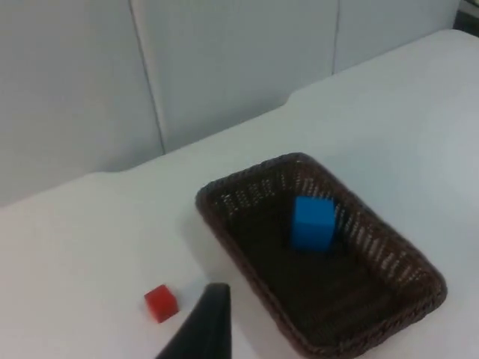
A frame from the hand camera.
* **the large blue block seen at (312, 222) grip opening:** 5.5cm
* **the table seen at (75, 247) camera range:** 65.2cm
* **the basket seen at (321, 262) camera distance:** 60.3cm
